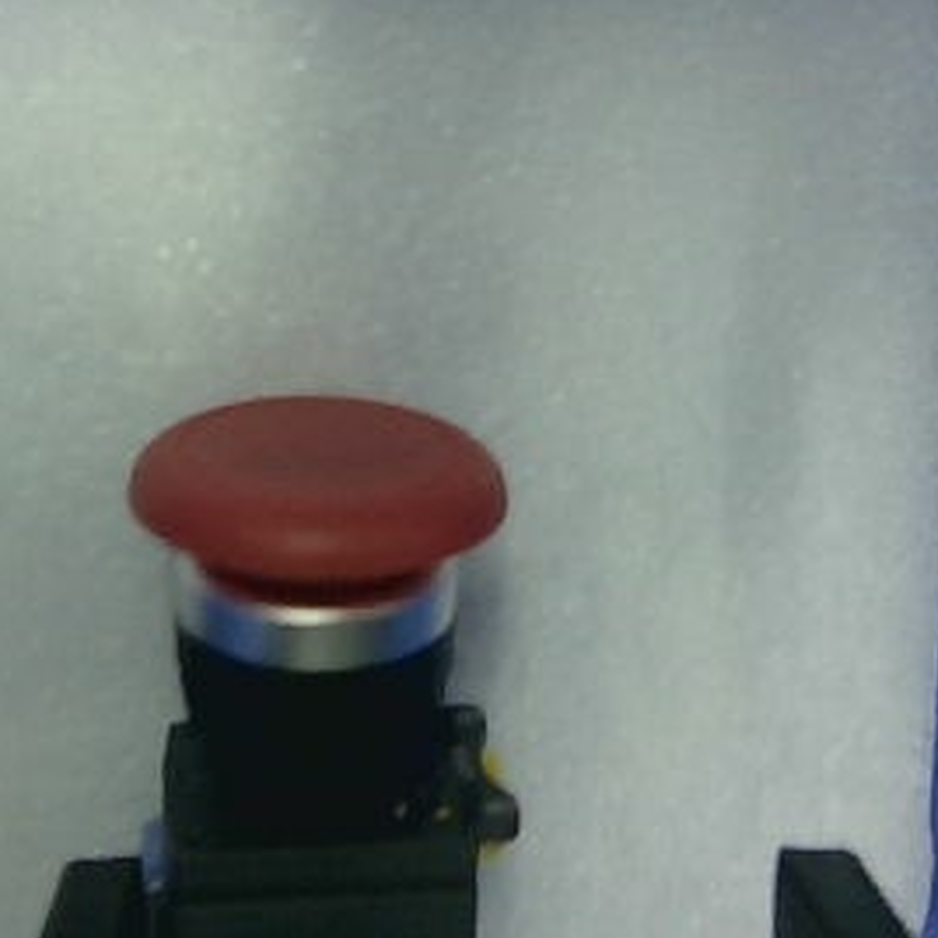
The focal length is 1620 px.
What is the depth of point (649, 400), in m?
0.198
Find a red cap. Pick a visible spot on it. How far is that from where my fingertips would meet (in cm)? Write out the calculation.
Where the fingertips would meet: pixel (453, 936), depth ≈ 16.0 cm
Red cap: pixel (299, 491), depth ≈ 16.8 cm
Forward = object depth - fingertip depth = 16.8 - 16.0 = 0.8 cm
Right of the fingertips ≈ -1.5 cm
Down from the fingertips ≈ -4.3 cm
Straight-line distance = sqrt(forward^2 + right^2 + down^2) = sqrt(0.8^2 + (-1.5)^2 + (-4.3)^2) = 4.6 cm
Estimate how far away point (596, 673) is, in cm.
20.4
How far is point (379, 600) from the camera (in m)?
0.168
